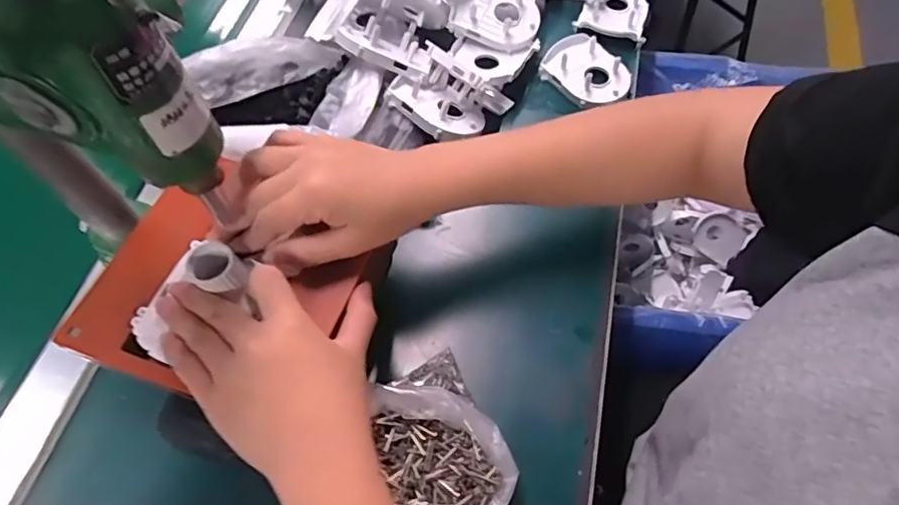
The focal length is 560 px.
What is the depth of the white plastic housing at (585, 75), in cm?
53.9
